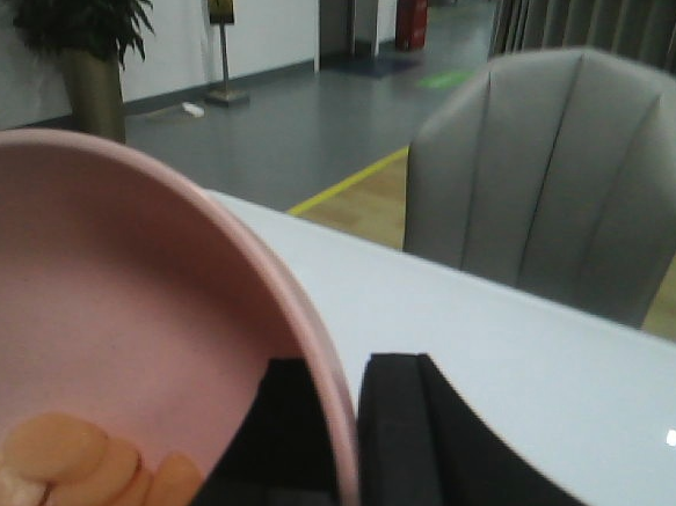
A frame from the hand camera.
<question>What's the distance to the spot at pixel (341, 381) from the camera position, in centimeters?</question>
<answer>9.7 cm.</answer>
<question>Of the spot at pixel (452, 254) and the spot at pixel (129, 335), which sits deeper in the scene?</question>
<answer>The spot at pixel (452, 254).</answer>
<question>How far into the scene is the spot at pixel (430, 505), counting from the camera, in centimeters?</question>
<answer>7.3 cm.</answer>
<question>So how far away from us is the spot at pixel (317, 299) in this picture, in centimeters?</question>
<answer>61.8 cm.</answer>
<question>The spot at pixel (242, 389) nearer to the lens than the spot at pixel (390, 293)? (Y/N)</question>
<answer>Y.</answer>
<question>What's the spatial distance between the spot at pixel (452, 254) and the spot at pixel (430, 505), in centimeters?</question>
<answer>108.7 cm.</answer>
